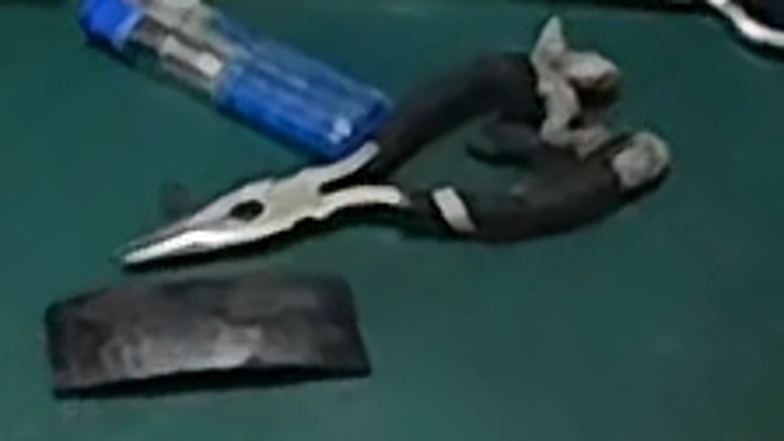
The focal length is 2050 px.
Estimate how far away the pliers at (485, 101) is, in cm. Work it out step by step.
Edge pixels: (121, 262), (566, 31)
Actual size across the view ≈ 12.2 cm
Size in the image = √((566 - 121)² + (262 - 31)²) = 501 px
Distance = focal length × actual size / size in the image = 2050 × 12.2 / 501 = 49.9 cm
